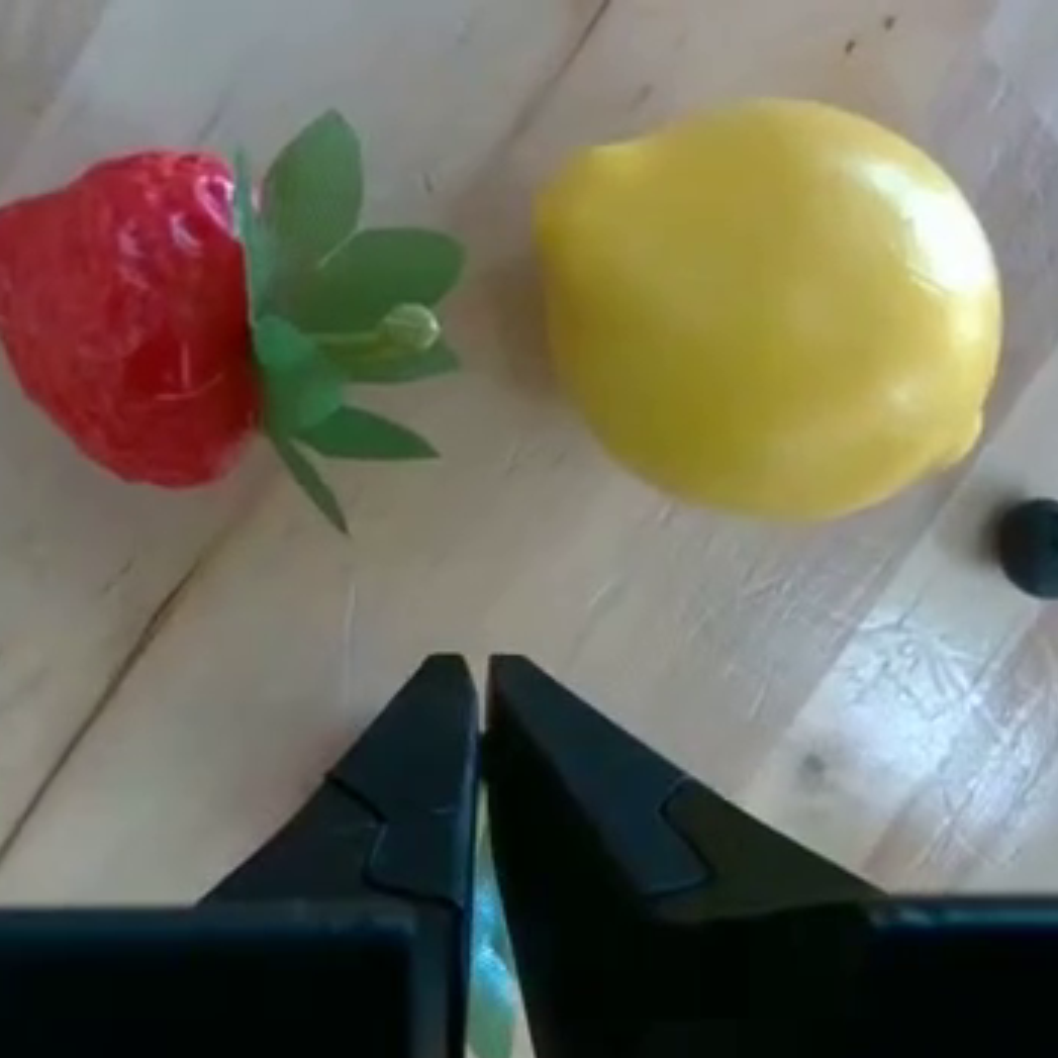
### If the arm picks up objects in order from the left of the image to the right, which does it grab first, the red strawberry at pixel <101, 268> or the lemon?
The red strawberry.

### If the aim is to nudge the red strawberry at pixel <101, 268> so it ends up nearer the lemon, should the gripper contact the red strawberry at pixel <101, 268> on its right or left side from the camera's perspective?
Left.

